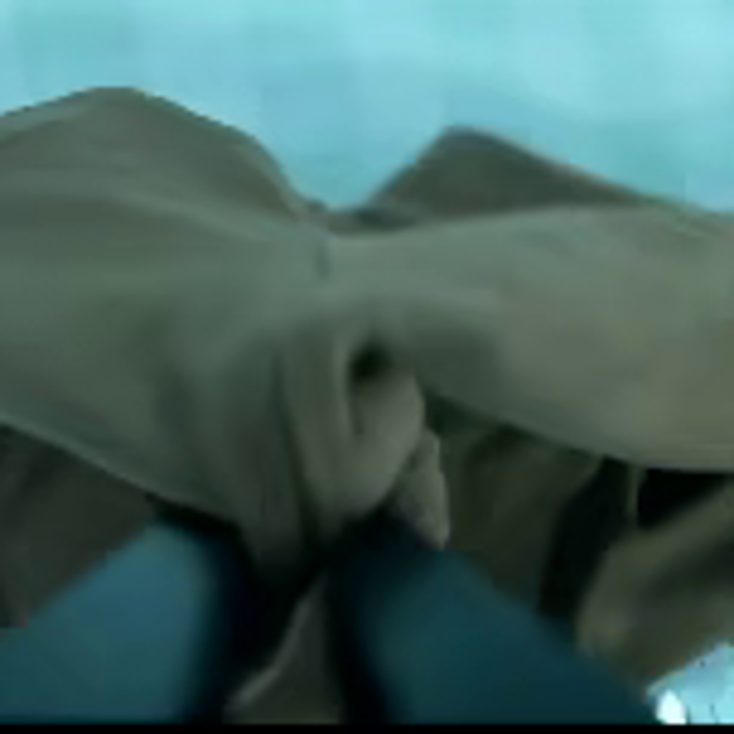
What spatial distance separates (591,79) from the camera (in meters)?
0.475

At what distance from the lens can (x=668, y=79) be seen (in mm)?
497

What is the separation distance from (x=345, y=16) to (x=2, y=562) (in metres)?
0.225

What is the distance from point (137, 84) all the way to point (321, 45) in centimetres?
7.8

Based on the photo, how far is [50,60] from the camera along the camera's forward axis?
1.149 feet

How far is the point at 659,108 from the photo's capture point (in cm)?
49.3

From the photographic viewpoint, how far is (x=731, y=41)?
0.519 metres

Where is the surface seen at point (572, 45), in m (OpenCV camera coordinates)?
(0.083, -0.130, 0.472)

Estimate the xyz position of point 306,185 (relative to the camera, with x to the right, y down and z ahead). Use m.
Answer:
(-0.021, -0.062, 0.397)

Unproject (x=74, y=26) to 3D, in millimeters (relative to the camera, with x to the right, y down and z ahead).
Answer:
(-91, -106, 355)

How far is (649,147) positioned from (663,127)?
0.044 ft

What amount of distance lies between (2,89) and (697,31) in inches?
12.22

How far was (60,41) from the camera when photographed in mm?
352

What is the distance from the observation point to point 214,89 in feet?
1.262

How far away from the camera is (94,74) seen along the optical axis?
357mm

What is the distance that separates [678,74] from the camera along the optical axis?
1.642ft
